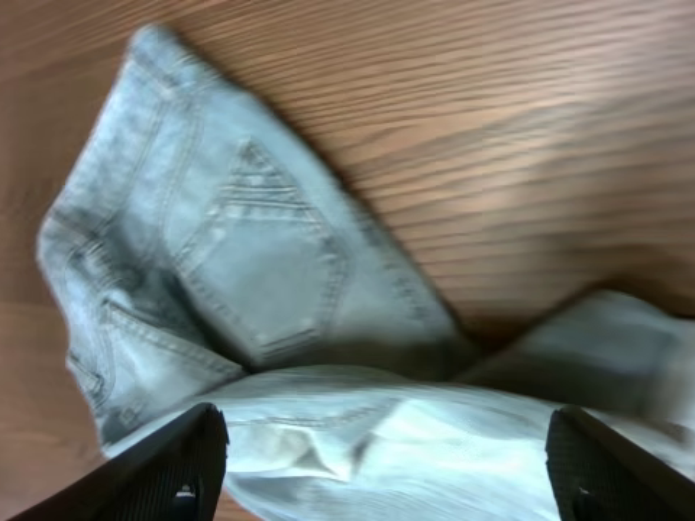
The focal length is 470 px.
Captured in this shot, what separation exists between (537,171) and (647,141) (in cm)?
5.3

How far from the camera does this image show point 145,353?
1.158 feet

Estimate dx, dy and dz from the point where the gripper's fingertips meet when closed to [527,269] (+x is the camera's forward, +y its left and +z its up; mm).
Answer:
(162, -94, 29)

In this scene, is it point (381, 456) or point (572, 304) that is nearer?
point (572, 304)

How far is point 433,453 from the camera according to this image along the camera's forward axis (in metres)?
0.284

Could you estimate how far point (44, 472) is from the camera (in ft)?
1.999

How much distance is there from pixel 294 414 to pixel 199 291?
17.9 centimetres

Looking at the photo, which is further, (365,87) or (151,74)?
(151,74)

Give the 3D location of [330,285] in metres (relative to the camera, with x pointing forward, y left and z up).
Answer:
(0.325, 0.010, -0.017)

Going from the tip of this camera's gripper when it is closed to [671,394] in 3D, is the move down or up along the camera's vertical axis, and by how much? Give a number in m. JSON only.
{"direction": "down", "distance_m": 0.033}

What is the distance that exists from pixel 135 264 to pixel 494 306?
0.286 metres

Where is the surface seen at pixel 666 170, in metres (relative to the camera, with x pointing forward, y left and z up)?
(0.212, -0.153, 0.043)

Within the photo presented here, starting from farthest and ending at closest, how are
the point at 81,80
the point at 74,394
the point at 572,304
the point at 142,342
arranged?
1. the point at 74,394
2. the point at 81,80
3. the point at 142,342
4. the point at 572,304

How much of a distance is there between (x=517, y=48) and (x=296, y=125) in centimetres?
14.2

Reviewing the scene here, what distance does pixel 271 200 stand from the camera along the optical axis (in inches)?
12.95

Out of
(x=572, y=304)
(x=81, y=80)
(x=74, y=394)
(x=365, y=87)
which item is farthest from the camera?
(x=74, y=394)

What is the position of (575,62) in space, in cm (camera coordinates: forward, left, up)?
(22.0, -11.2, 9.7)

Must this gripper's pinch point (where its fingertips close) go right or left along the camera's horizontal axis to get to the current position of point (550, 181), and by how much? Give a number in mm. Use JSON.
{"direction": "right", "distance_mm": 100}

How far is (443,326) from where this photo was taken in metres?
0.290

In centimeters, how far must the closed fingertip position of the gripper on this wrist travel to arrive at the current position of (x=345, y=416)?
14.7

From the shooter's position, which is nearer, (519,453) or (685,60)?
(685,60)

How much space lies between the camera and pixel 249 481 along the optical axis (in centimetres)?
34.3

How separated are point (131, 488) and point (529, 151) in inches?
9.17

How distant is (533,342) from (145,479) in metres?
0.216

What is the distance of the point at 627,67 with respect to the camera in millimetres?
209

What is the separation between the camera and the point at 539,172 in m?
0.241

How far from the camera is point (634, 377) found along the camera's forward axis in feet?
0.735
